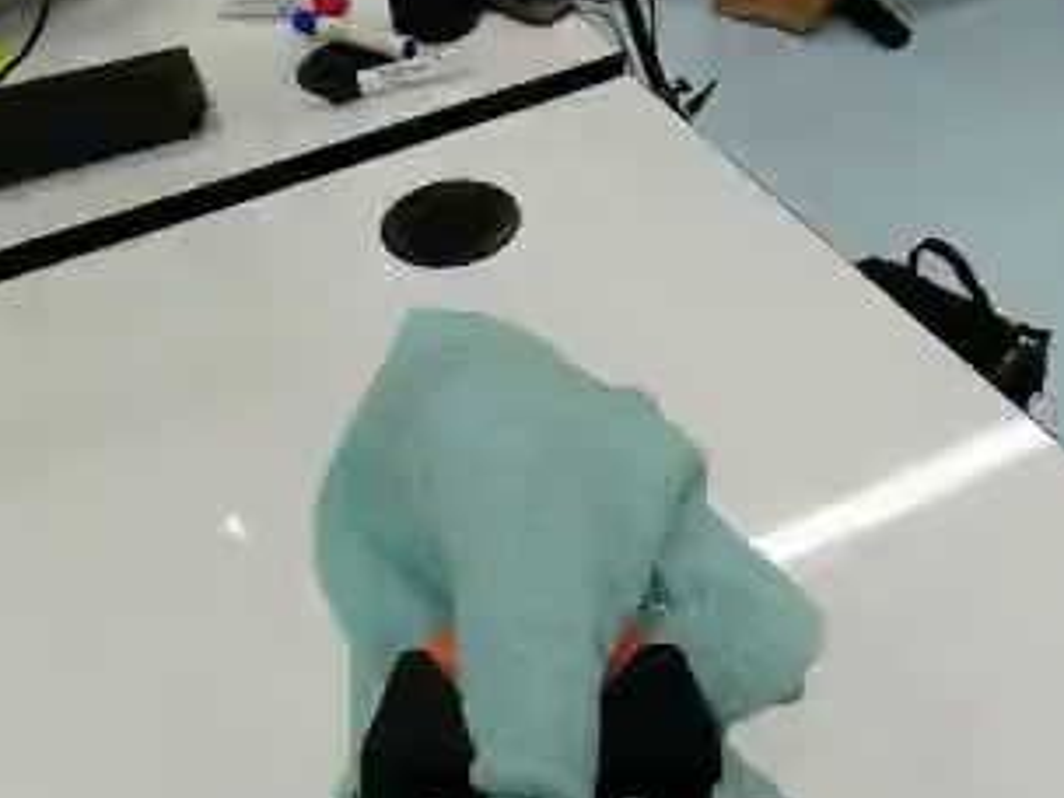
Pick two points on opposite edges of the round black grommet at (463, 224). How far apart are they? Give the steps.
Real size ≈ 8.8 cm
Edges: (383, 224), (519, 224)
Apparent size = 519 − 383 = 136 px
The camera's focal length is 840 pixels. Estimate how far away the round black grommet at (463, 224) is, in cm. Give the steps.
Distance from the camera = focal length × real size ÷ apparent size = 840 × 8.8 ÷ 136 = 54.4 cm
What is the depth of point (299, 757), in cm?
33.3
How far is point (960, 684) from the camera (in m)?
0.331
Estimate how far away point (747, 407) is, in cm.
42.6
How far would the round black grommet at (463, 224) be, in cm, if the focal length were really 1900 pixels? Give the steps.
Distance from the camera = focal length × real size ÷ apparent size = 1900 × 8.8 ÷ 136 = 122.9 cm
